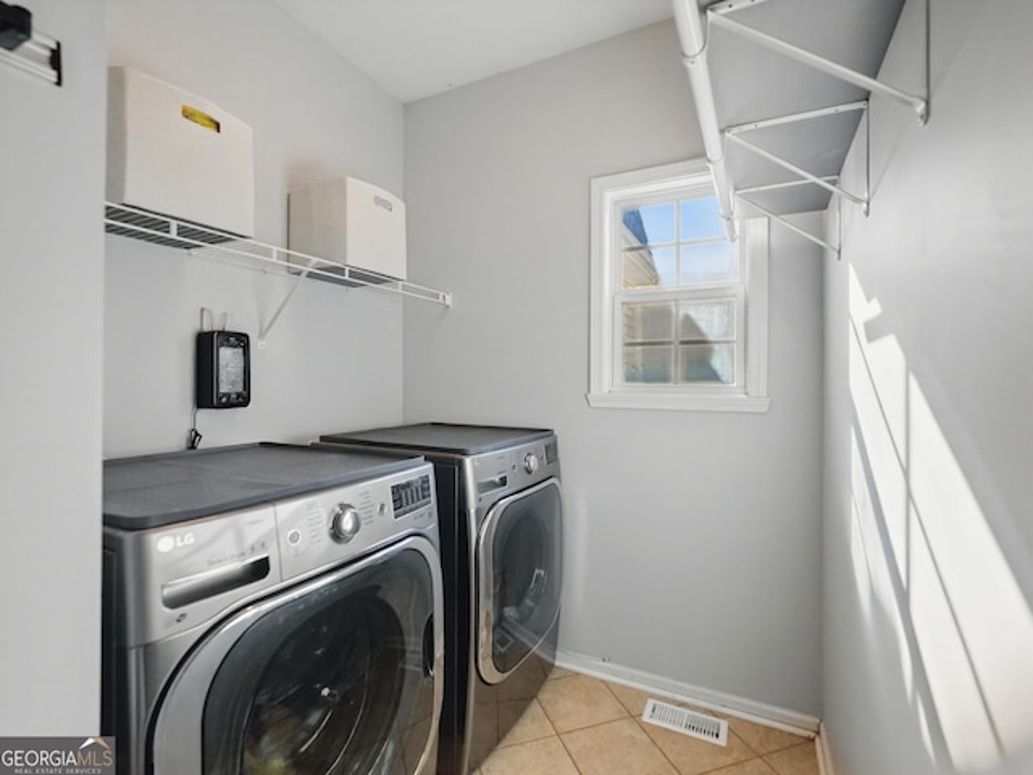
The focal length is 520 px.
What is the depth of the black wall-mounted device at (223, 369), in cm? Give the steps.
Edge pixels: (223, 330), (223, 408)
Real size ~ 26.8 cm
Size in pixels = 408 - 330 = 78 px
Distance from the camera = focal length * real size / size in pixels = 520 * 26.8 / 78 = 178.7 cm
